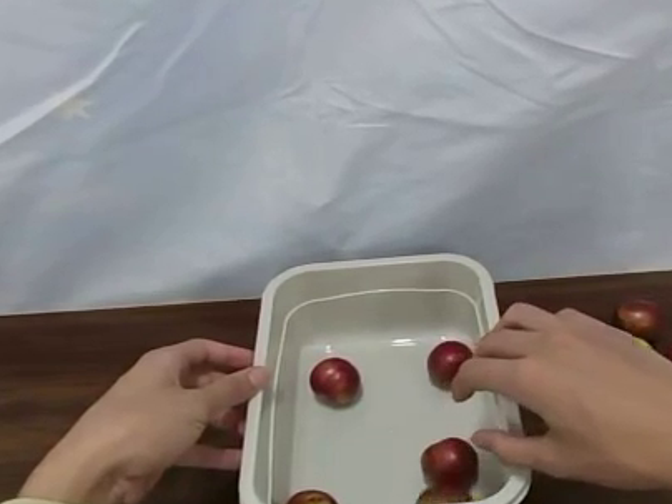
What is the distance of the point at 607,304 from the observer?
0.57m

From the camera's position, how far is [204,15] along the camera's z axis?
18.28 inches

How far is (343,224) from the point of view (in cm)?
58.6

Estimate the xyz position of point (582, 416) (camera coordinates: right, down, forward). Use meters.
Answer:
(0.115, 0.085, 0.349)

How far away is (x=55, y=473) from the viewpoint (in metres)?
0.39

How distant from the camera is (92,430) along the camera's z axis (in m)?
0.40

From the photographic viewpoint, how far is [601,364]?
0.36 meters

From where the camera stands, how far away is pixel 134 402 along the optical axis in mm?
423

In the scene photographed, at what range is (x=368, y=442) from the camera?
52.7cm

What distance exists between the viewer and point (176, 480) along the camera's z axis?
0.52 metres

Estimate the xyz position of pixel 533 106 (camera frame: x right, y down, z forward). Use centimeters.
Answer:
(12.4, -10.2, 47.5)
